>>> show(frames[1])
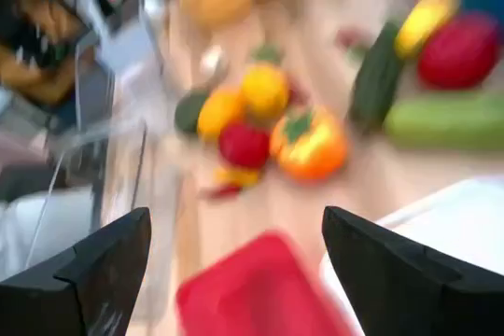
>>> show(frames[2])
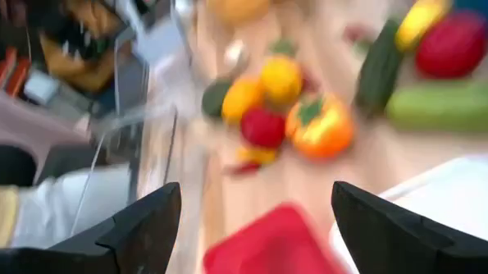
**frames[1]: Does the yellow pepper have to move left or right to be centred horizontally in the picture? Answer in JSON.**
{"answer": "left"}

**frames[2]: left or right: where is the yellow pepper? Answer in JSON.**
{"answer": "right"}

